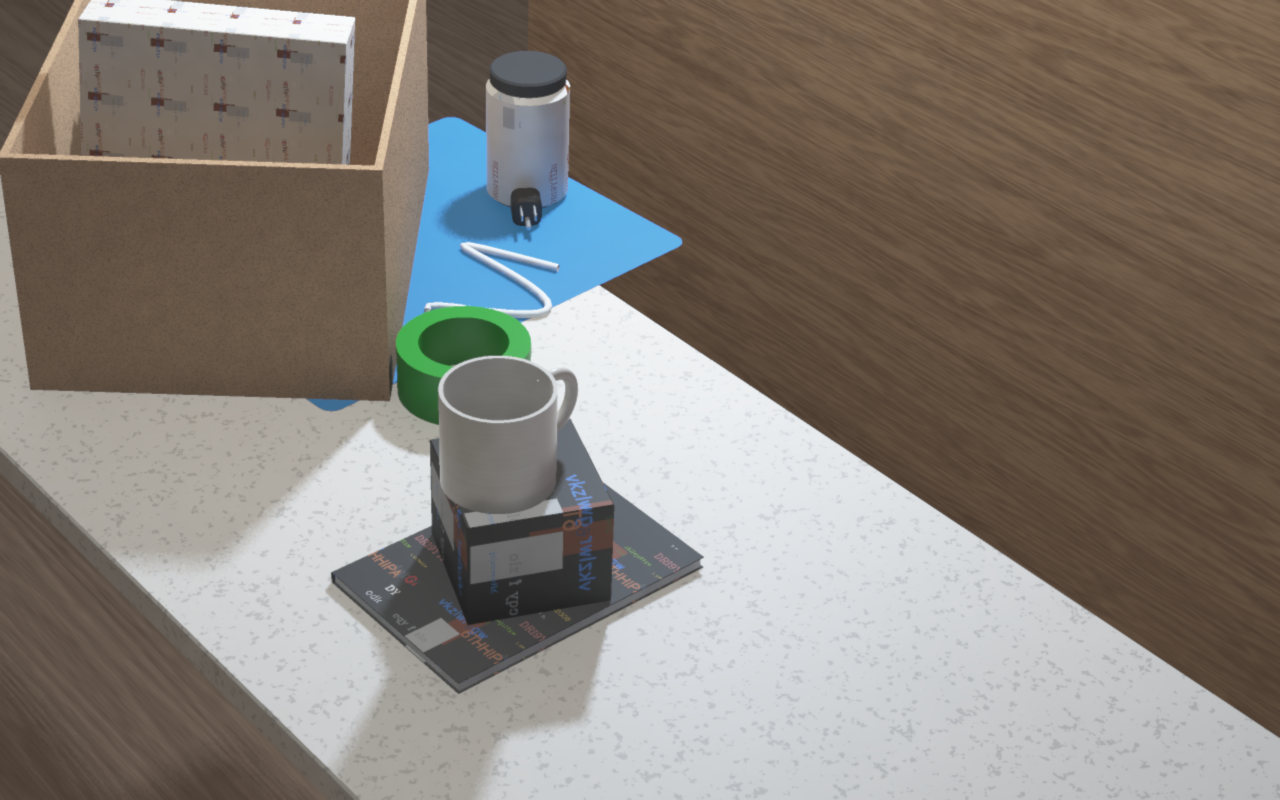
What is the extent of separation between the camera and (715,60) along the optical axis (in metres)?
2.403

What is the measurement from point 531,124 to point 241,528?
546mm

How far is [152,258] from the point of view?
185.5 cm

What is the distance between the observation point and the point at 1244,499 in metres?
2.043

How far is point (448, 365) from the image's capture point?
197.9cm

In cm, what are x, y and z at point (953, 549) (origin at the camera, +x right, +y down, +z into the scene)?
(24.3, 11.6, 179.4)

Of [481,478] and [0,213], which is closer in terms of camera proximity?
[481,478]

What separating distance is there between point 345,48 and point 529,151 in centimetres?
32.0

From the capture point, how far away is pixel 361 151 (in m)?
2.244

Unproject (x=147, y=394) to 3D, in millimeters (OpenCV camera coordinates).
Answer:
(-411, -5, 1930)

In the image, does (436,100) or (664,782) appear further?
(436,100)

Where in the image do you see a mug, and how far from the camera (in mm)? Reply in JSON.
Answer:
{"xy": [501, 449], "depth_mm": 1615}

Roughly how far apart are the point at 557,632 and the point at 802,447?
32.0 centimetres

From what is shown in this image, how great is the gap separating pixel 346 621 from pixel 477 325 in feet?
1.159

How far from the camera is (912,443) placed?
7.784ft

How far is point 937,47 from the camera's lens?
2143mm

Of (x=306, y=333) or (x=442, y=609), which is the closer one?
(x=442, y=609)

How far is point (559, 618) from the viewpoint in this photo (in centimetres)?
169.3
